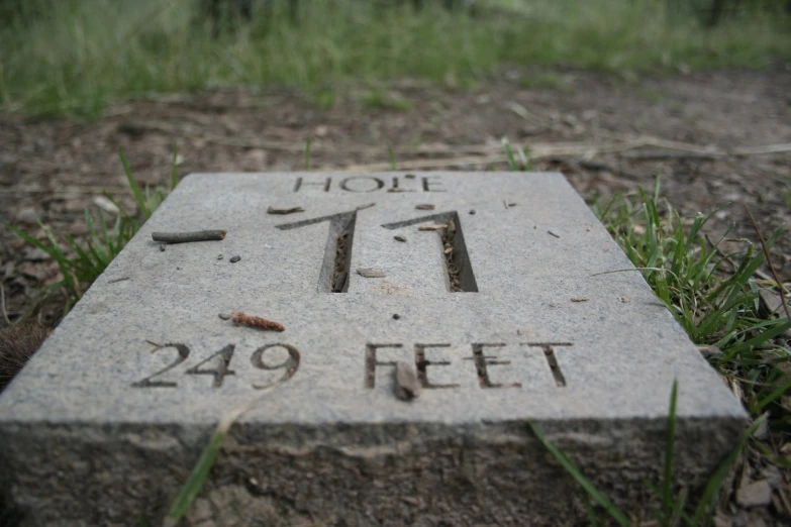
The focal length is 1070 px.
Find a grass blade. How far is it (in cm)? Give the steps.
Location: (670, 454)
Edge pixels: (666, 520), (674, 380)
Size in the image = sqrt((674 - 666)**2 + (520 - 380)**2) = 140 px
True size ~ 5.9 cm
Depth = focal length * true size / size in the image = 1070 * 5.9 / 140 = 45.1 cm
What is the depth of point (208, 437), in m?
0.437
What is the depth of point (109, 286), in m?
0.534
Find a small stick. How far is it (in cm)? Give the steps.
Location: (189, 236)
Edge pixels: (152, 237), (224, 235)
Size in the image = sqrt((224 - 152)**2 + (237 - 235)**2) = 72 px
True size ~ 4.0 cm
Depth = focal length * true size / size in the image = 1070 * 4.0 / 72 = 59.4 cm
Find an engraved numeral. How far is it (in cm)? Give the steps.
Location: (449, 249)
Edge pixels: (426, 216), (477, 292)
Size in the image = sqrt((477 - 426)**2 + (292 - 216)**2) = 92 px
True size ~ 5.0 cm
Depth = focal length * true size / size in the image = 1070 * 5.0 / 92 = 58.2 cm
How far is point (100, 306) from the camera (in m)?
0.515
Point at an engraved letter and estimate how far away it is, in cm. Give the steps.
Location: (487, 362)
Edge pixels: (475, 344), (502, 387)
Size in the image = sqrt((502 - 475)**2 + (387 - 344)**2) = 51 px
True size ~ 2.2 cm
Depth = focal length * true size / size in the image = 1070 * 2.2 / 51 = 46.2 cm
